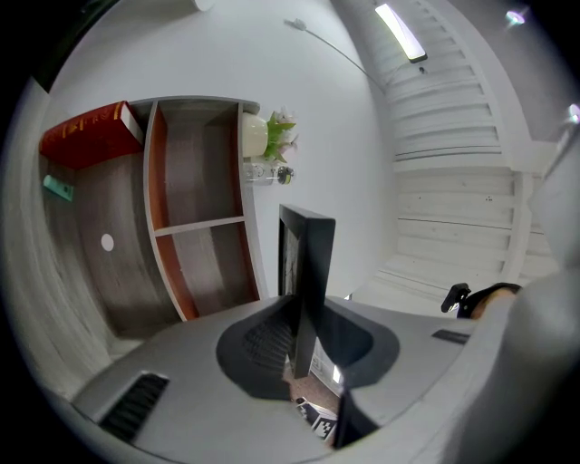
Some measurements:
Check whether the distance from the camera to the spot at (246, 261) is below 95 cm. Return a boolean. True
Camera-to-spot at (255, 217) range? 44.9 cm.
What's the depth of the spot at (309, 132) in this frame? 53.8 cm.
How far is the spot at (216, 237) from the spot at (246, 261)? 12.1 cm.
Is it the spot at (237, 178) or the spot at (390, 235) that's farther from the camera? The spot at (390, 235).
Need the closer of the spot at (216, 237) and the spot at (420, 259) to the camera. The spot at (216, 237).
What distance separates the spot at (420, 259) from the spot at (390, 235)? 51.3 cm.
